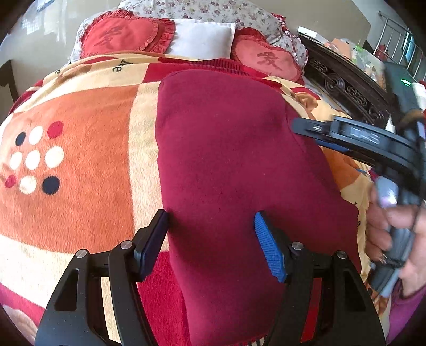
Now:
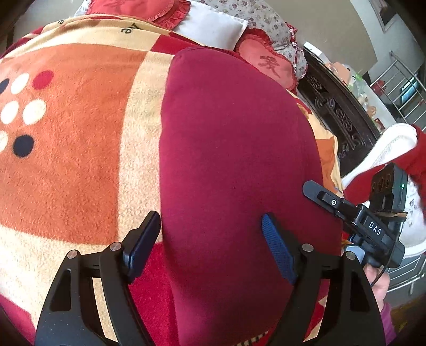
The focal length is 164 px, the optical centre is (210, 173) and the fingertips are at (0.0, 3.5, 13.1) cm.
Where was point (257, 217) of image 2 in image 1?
[250, 218]
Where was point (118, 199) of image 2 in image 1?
[133, 217]
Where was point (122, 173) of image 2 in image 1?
[135, 196]
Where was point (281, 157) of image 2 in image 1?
[271, 154]
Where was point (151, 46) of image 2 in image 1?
[142, 77]
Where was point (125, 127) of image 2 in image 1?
[130, 157]
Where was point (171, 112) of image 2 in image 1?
[163, 135]
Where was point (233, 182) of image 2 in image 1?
[225, 187]
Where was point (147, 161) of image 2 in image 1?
[154, 182]
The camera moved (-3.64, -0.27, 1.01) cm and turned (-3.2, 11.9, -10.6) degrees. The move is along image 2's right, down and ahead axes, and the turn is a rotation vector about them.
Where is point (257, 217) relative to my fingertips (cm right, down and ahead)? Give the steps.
Match in image 1: (250, 218)
Lens distortion: small
Without the rotation = (250, 218) rotated by (3.2, -11.9, 10.6) degrees = (207, 211)
Disparity in x = 207 - 257 = -50 px
Pixels from centre = 207 - 210 = -3 px
Depth = (focal length * move right - pixels from centre * move ahead) / disparity = (164 * (-3.64) - (-3) * 1.01) / (-50) = (-596.96 - (-3.03)) / (-50) = -593.93 / (-50) = 11.9 cm
Right of the camera ≈ 3.6 cm
Down from the camera ≈ 3.4 cm
Offset = (right, down, depth) - fingertips = (3.6, 3.4, 11.9) - (0.0, 3.5, 13.1) = (3.6, -0.1, -1.2) cm
Between the fingers? maybe
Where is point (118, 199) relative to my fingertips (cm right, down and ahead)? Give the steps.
Match in image 1: (133, 217)
Lens distortion: significant, but it mostly cancels in the depth
Without the rotation = (133, 217) rotated by (3.2, -11.9, 10.6) degrees = (80, 193)
Disparity in x = 80 - 118 = -38 px
Pixels from centre = 80 - 210 = -130 px
Depth = (focal length * move right - pixels from centre * move ahead) / disparity = (164 * (-3.64) - (-130) * 1.01) / (-38) = (-596.96 - (-131.3)) / (-38) = -465.66 / (-38) = 12.3 cm
Right of the camera ≈ -7.9 cm
Down from the camera ≈ 2.2 cm
Offset = (right, down, depth) - fingertips = (-7.9, 2.2, 12.3) - (0.0, 3.5, 13.1) = (-7.9, -1.3, -0.8) cm
Between the fingers? no
